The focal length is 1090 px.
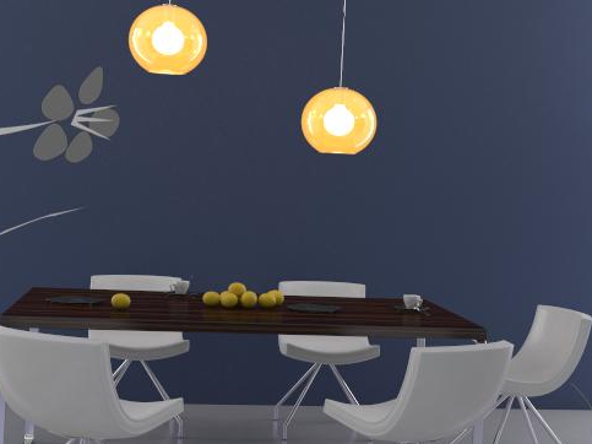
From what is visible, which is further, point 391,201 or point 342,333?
point 391,201

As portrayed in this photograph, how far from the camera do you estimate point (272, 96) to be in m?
6.63

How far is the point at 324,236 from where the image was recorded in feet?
22.0

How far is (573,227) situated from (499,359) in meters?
3.02

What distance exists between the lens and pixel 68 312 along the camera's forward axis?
15.3 feet

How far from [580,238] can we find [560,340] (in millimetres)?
1655

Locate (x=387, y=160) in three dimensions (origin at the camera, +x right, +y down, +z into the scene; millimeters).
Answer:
(573, -386, 6738)

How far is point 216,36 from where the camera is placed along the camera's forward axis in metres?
6.58

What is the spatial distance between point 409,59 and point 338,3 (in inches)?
22.1

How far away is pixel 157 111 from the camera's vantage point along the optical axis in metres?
6.56

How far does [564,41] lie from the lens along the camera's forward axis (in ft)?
22.5

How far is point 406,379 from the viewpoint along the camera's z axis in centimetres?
398

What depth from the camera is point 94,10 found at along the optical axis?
6.49 m

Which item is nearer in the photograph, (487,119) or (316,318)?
(316,318)

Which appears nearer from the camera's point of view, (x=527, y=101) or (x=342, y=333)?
(x=342, y=333)

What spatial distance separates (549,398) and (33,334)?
4046 millimetres

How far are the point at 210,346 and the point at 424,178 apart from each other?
168 centimetres

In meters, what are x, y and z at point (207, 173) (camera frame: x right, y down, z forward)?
(-0.53, -0.29, 6.61)

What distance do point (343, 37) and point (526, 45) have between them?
1.18 meters

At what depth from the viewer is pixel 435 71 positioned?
675 centimetres

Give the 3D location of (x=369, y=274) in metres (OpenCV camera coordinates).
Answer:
(0.46, 0.32, 6.76)
